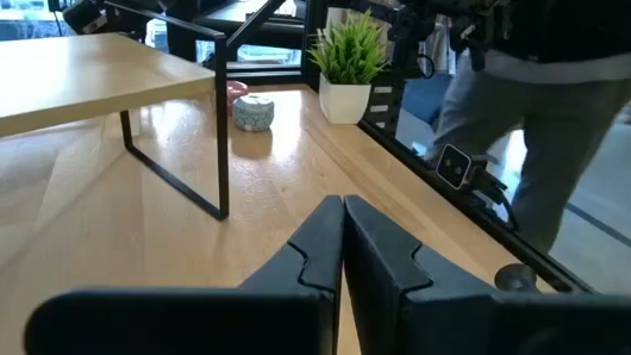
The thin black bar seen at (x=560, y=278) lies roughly three hundred thirty-eight millimetres from the fingertips.
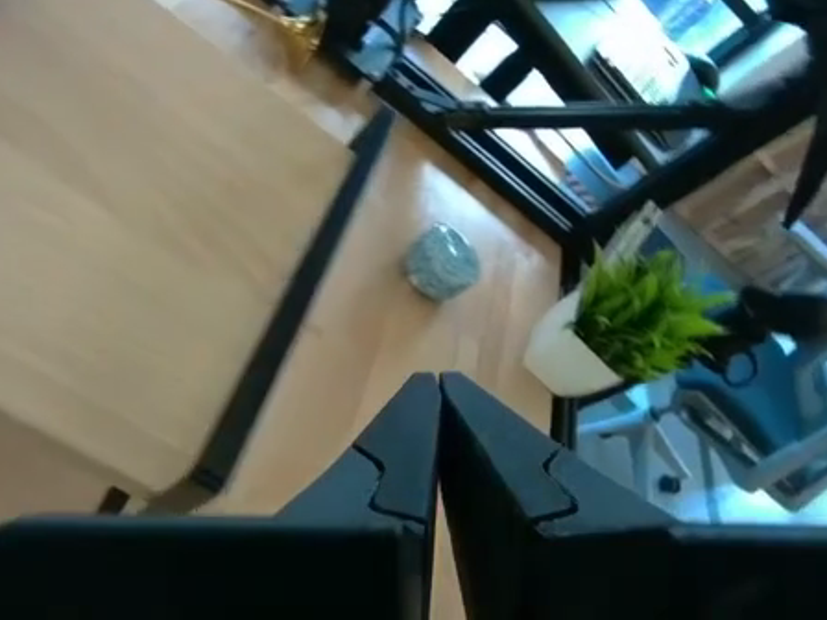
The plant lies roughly four hundred sixteen millimetres from the fingertips.
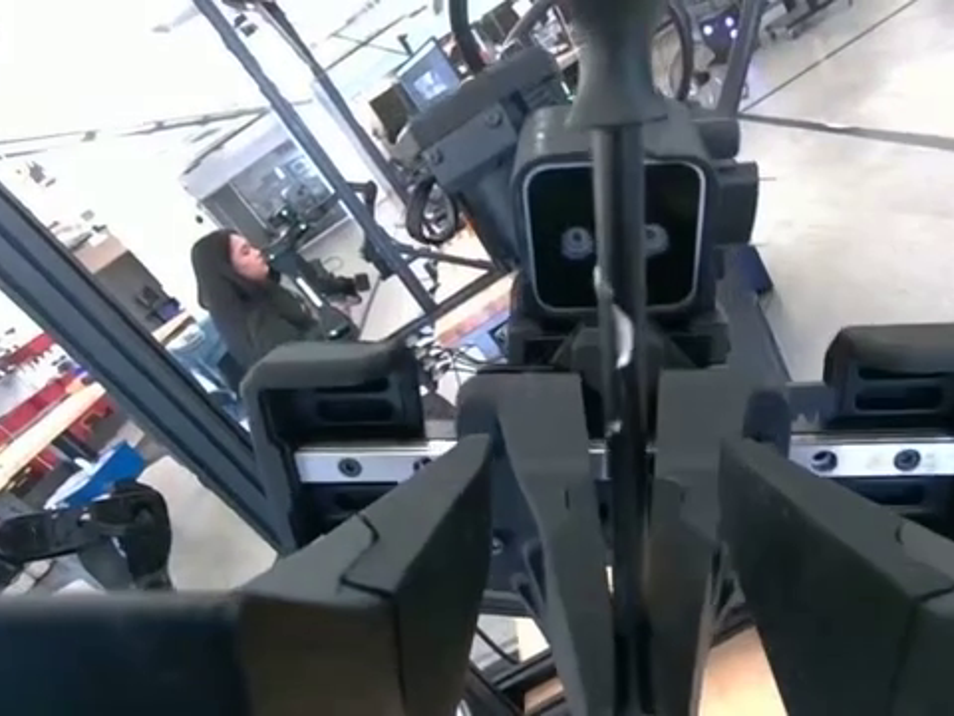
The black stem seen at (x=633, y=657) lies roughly thirty-one millimetres from the fingertips.
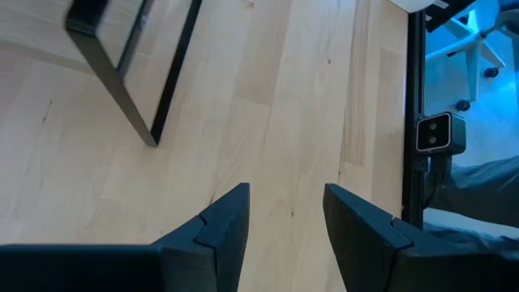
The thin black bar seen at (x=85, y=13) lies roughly one hundred millimetres from the fingertips.
